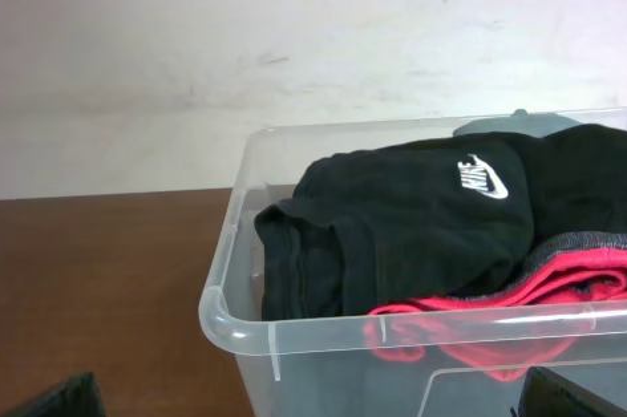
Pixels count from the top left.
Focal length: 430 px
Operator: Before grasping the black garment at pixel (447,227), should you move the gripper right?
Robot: yes
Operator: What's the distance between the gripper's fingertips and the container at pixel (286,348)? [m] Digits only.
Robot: 0.068
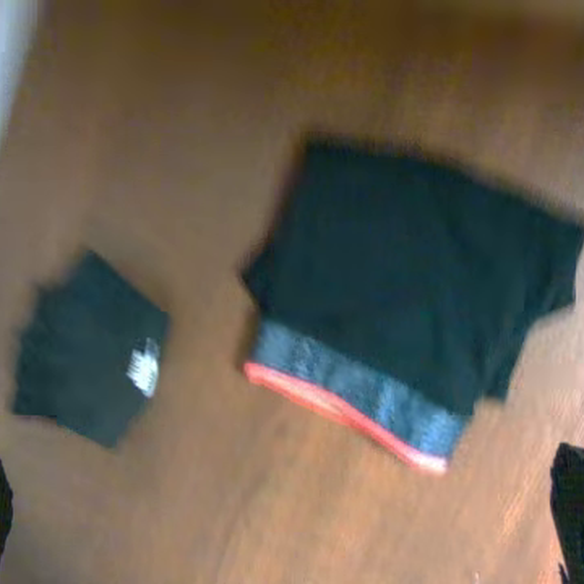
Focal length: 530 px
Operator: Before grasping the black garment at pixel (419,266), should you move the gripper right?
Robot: yes
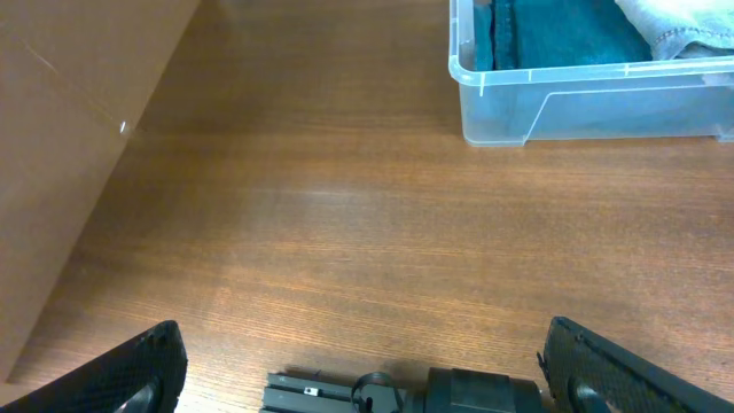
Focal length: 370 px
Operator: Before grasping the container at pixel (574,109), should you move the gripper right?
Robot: yes
